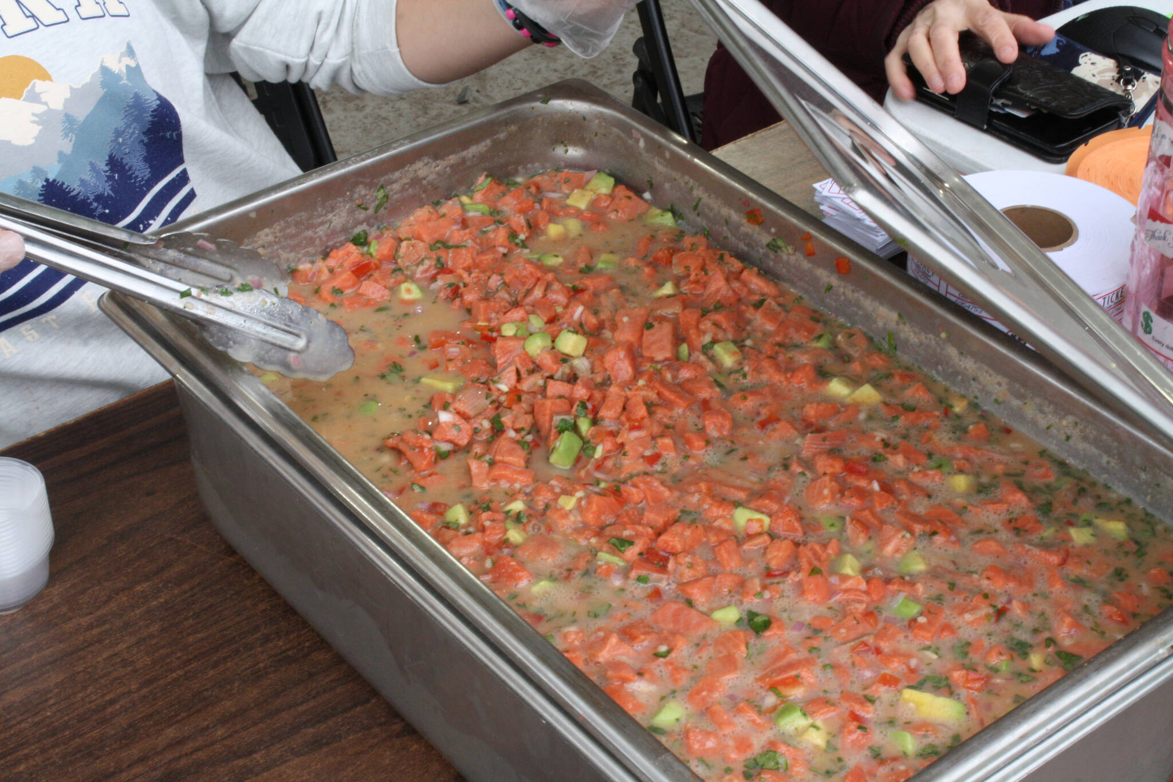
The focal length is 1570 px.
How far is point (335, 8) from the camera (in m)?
1.31
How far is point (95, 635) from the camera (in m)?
1.00
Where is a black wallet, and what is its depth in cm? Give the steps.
Pixel: (1027, 102)
Edge pixels: (909, 71), (1122, 125)
Span in the image = sqrt((1122 - 909)^2 + (125 - 71)^2) = 220 px
Real span ≈ 17.8 cm
Depth = focal length * real span / span in the image = 1570 * 17.8 / 220 = 127.0 cm
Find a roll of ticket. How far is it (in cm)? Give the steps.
Pixel: (1058, 232)
Edge pixels: (910, 256), (1131, 239)
Span in the image = sqrt((1131 - 910)^2 + (256 - 239)^2) = 222 px
Real span ≈ 15.4 cm
Depth = focal length * real span / span in the image = 1570 * 15.4 / 222 = 108.9 cm
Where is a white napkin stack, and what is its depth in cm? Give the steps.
Pixel: (851, 219)
Edge pixels: (814, 185), (892, 256)
Span in the image = sqrt((892 - 814)^2 + (256 - 185)^2) = 105 px
Real span ≈ 7.9 cm
Depth = focal length * real span / span in the image = 1570 * 7.9 / 105 = 118.1 cm
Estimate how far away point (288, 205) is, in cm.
121.2
